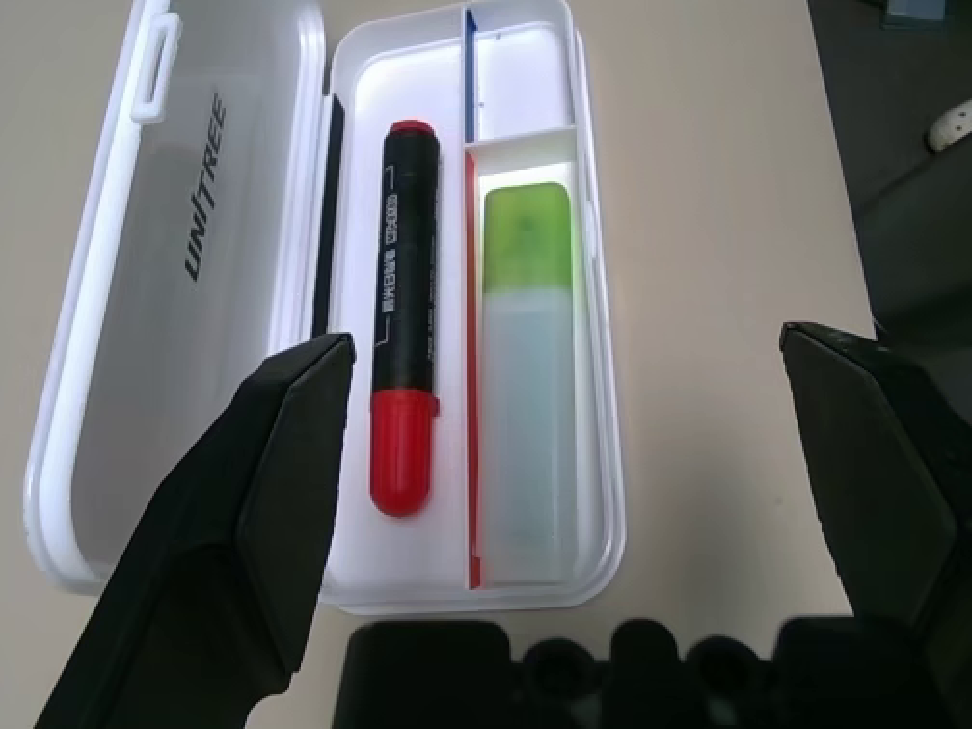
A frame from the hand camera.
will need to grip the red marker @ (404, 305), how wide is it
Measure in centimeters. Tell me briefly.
The width of the red marker @ (404, 305) is 1.7 cm.
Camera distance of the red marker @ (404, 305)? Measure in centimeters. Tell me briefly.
In camera coordinates, the red marker @ (404, 305) has a depth of 22.4 cm.
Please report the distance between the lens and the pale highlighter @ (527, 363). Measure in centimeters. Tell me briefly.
Measured from the camera, the pale highlighter @ (527, 363) is 21.8 cm away.
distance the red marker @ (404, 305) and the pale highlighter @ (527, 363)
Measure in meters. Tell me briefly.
From the red marker @ (404, 305) to the pale highlighter @ (527, 363) it is 0.040 m.
